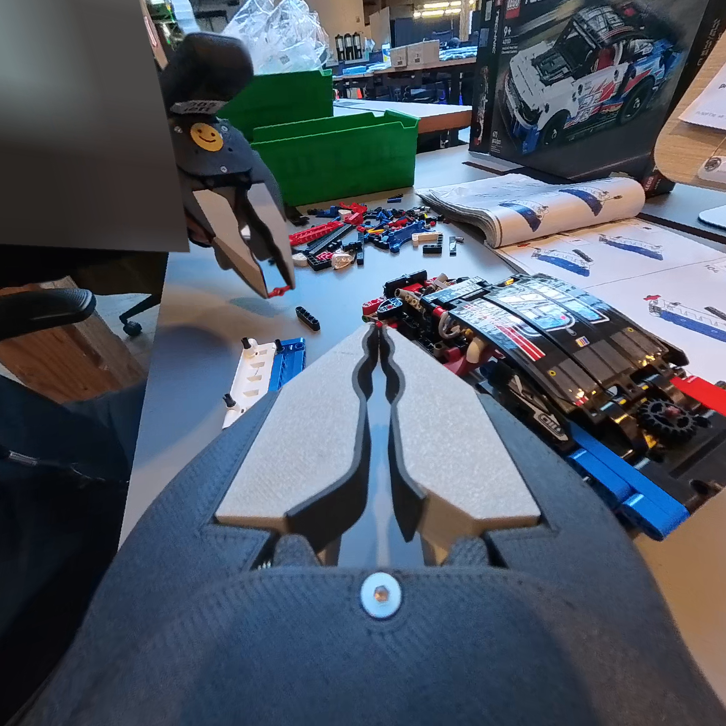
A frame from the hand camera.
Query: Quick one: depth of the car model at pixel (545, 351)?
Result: 16.2 cm
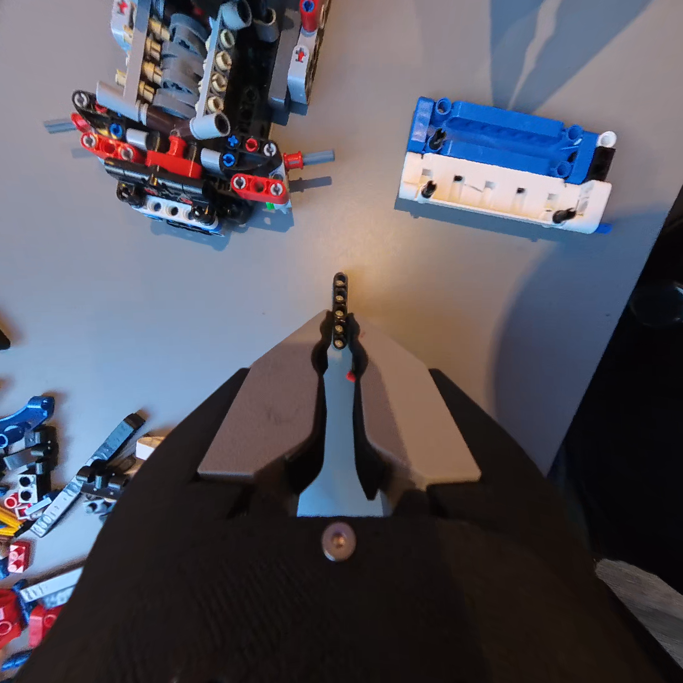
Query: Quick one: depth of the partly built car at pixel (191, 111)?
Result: 11.8 cm
